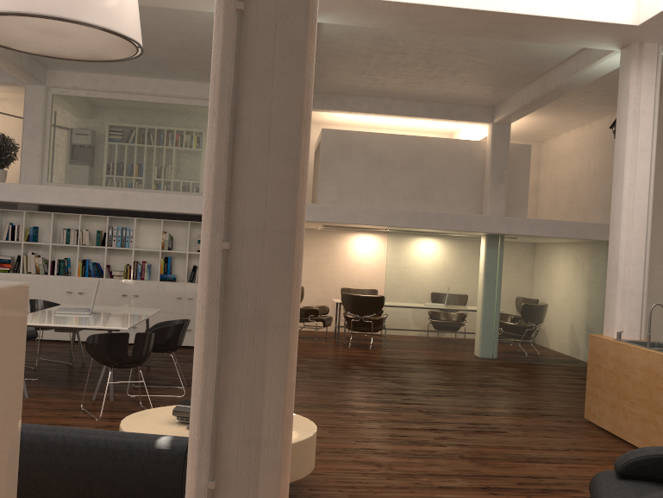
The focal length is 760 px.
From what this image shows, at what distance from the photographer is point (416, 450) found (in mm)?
8115

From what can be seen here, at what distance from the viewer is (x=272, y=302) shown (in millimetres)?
3086

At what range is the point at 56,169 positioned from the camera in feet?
51.2

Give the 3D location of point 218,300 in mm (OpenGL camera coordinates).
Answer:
(-447, -205, -3051)

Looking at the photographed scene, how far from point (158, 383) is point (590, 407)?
607 centimetres

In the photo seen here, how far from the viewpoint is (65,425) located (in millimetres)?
8454

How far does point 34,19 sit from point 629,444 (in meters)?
7.67

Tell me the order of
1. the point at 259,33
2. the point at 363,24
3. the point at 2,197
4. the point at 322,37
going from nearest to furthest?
the point at 259,33, the point at 363,24, the point at 322,37, the point at 2,197

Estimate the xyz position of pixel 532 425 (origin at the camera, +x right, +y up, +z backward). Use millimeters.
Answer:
(2583, -2261, -9724)

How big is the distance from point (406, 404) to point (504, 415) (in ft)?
4.46

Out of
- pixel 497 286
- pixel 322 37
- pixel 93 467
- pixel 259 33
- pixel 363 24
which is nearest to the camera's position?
pixel 259 33

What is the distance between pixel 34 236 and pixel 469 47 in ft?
29.4

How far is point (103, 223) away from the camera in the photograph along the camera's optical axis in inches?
606

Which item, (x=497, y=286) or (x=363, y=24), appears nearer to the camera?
(x=363, y=24)

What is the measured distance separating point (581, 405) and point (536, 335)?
14.6 ft

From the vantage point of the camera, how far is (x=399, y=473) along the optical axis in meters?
7.24

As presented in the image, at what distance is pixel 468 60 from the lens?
1251cm

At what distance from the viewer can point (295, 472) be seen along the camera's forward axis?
5986mm

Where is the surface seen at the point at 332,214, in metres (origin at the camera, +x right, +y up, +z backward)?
(0.02, 0.67, -14.95)

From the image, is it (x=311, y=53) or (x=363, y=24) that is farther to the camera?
(x=363, y=24)

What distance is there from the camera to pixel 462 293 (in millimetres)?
15571

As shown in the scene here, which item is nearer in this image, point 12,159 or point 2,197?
point 2,197

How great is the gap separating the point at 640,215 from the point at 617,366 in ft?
6.49
